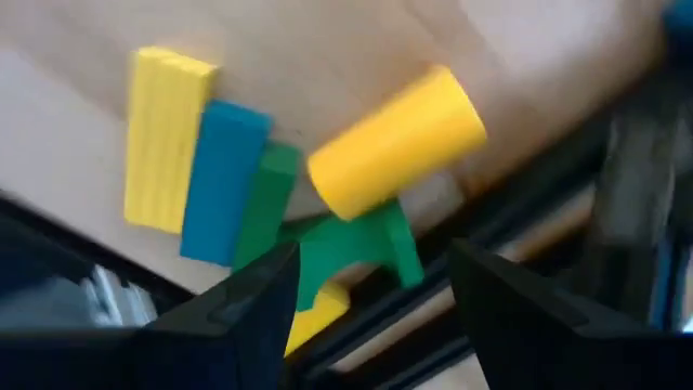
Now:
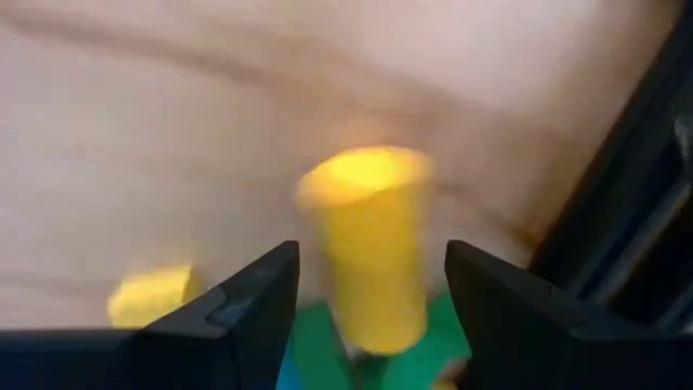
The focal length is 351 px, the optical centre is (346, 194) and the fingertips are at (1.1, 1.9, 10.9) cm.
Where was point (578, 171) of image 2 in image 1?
[527, 145]
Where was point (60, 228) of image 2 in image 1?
out of view
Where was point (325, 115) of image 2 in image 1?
out of view
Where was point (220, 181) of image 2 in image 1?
out of view
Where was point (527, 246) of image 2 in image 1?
[461, 194]
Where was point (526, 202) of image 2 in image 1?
[482, 159]
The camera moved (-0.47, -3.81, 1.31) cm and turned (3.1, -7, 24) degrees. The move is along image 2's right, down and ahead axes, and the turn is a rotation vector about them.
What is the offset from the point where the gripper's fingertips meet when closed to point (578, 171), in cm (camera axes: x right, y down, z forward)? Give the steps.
Match in image 1: (527, 145)
Lens distortion: small
With the camera's turn undone = (527, 145) rotated by (-3.1, 7, -24) degrees = (546, 79)
Disparity in y = 79 - 171 = -92 px
Pixels from centre = 79 - 194 = -115 px
Depth = (focal length * move down - pixels from centre * move ahead) / disparity = (351 * (-3.81) - (-115) * 1.31) / (-92) = (-1337.31 - (-150.65)) / (-92) = -1186.66 / (-92) = 12.9 cm
Right of the camera = (x - centre x) * depth / focal length = (578 - 346) * 12.9 / 351 = 8.5 cm
Down from the camera = (y - centre y) * depth / focal length = (171 - 194) * 12.9 / 351 = -0.8 cm
From the fingertips = (right, down, depth) - fingertips = (8.5, -0.8, 12.9) - (1.1, 1.9, 10.9) = (7.4, -2.7, 2.0) cm
If I closed now, would that point be between the fingertips? no
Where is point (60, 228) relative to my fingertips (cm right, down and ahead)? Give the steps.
Match in image 1: out of view, so can't triangulate
Depth: about 10.9 cm
Right of the camera = (x - centre x) * depth / focal length = (60 - 346) * 10.9 / 351 = -8.9 cm
Down from the camera = (y - centre y) * depth / focal length = (228 - 194) * 10.9 / 351 = 1.1 cm
From the fingertips = (right, down, depth) - fingertips = (-8.9, 1.1, 10.9) - (1.1, 1.9, 10.9) = (-10.0, -0.8, 0.0) cm
If I closed now, would that point be between the fingertips? no
